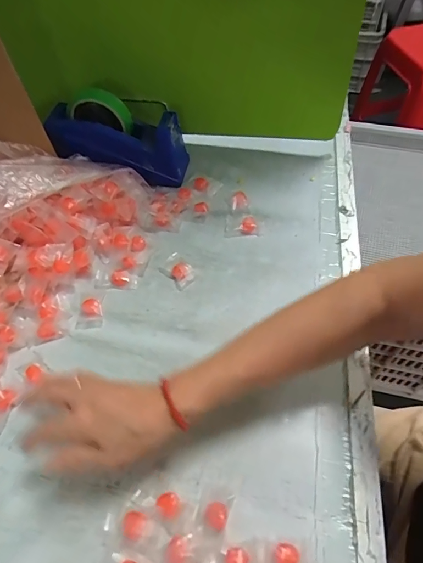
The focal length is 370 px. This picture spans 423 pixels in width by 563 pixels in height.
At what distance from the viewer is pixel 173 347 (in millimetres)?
443

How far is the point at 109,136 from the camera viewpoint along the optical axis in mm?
555

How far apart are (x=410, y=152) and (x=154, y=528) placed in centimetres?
109.1

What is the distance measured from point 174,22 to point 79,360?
1.474ft

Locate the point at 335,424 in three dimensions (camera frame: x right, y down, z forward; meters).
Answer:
(0.128, 0.148, 0.382)

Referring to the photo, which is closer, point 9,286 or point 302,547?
point 302,547

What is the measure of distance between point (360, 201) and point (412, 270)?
77.3cm

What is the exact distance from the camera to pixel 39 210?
49.5 centimetres

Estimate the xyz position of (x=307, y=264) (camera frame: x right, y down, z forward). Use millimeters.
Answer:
(129, -22, 499)

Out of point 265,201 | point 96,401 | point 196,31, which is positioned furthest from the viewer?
point 265,201

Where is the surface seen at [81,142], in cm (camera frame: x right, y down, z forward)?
(-19.9, -21.4, 57.0)

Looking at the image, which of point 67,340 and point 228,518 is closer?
point 228,518

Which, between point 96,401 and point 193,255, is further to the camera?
point 193,255

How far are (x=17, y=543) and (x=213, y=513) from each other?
0.186m

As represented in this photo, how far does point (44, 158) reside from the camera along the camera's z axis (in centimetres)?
52.7

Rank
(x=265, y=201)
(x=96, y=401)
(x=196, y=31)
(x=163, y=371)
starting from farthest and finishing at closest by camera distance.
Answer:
(x=265, y=201) → (x=196, y=31) → (x=163, y=371) → (x=96, y=401)

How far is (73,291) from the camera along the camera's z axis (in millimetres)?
499

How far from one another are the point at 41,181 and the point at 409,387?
3.434 feet

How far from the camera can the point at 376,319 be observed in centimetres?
30.9

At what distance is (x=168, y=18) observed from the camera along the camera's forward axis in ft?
1.582

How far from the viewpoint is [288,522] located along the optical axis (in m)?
0.340

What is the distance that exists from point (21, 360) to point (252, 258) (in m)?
0.319

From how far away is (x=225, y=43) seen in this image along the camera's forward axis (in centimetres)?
48.5
